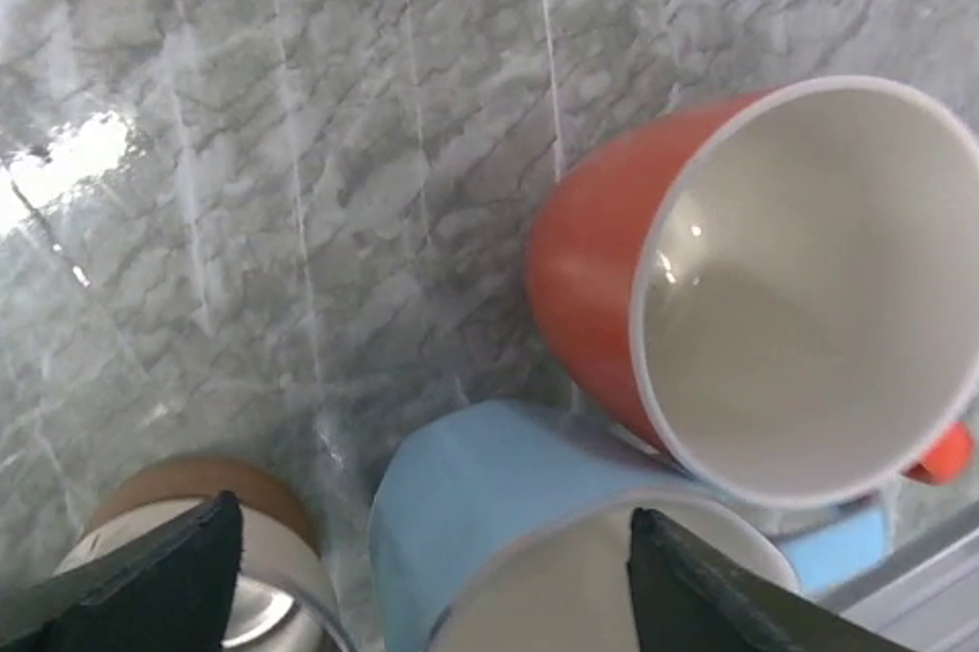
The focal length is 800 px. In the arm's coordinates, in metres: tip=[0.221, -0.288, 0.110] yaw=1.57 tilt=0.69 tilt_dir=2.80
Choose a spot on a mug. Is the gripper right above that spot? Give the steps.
Mug: pixel (769, 276)
Going straight down, the gripper lands at: (361, 411)
Offset right in the image ≈ 0.102 m
Offset up in the image ≈ 0.042 m
Image right, in the arm's axes = (cos(yaw), sin(yaw)) = (cos(1.57), sin(1.57)) = (0.001, 1.000)
Image up, in the arm's axes = (-sin(yaw), cos(yaw)) = (-1.000, 0.001)
Move = offset right * image right + offset up * image up = 0.102 * (0.001, 1.000) + 0.042 * (-1.000, 0.001) = (-0.042, 0.102) m
Goal = tip + move = (0.221, -0.288) + (-0.042, 0.102) = (0.179, -0.186) m
Distance to move = sqrt((-0.042)^2 + 0.102^2) = 0.110 m
Lined up (within 0.02 m)? 0.110 >= 0.02, so no
